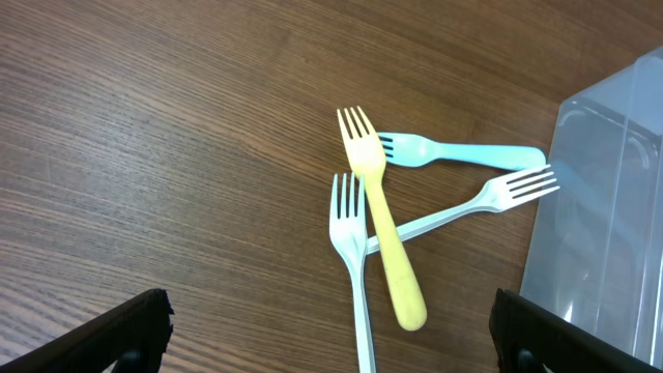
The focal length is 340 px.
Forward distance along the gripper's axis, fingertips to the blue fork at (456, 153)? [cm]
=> 17.4 centimeters.
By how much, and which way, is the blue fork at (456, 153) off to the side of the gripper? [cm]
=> 9.6 centimeters right.
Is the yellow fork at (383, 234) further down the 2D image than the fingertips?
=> No.
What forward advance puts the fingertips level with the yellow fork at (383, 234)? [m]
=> 0.123 meters.
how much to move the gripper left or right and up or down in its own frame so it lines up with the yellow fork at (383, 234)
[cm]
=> 3.6 centimeters right, 5.9 centimeters down.
